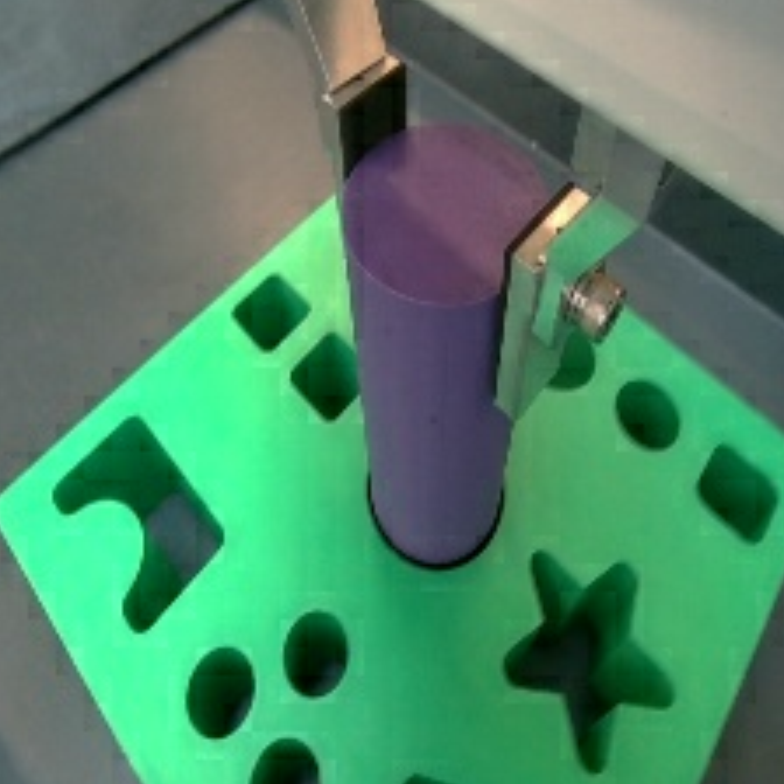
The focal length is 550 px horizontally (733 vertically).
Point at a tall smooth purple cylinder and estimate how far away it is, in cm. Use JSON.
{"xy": [432, 215], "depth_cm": 12.3}
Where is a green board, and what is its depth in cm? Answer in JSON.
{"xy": [292, 691], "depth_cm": 17.7}
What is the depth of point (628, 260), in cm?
33.0
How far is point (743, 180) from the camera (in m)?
0.068
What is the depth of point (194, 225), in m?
0.338
